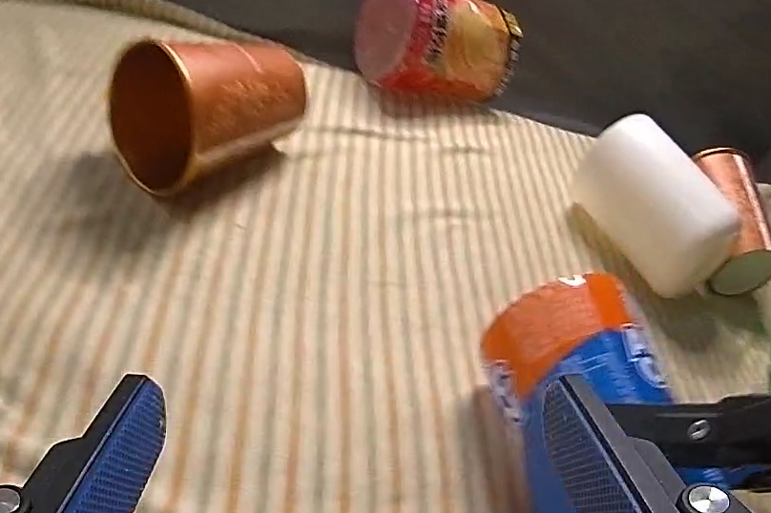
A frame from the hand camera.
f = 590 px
From end to end, how long is the copper-orange cup located at (257,100)? [inches] Answer: 3.9 in
Before I pick it up, is the copper-orange cup located at (257,100) wider than 4 in? Answer: no
Please report the distance between the lens and the copper-orange cup located at (257,100). [inches] Answer: 10.6 in
dist the red snack canister located at (426,36) to the copper-orange cup located at (257,100)? [inches] Answer: 5.7 in
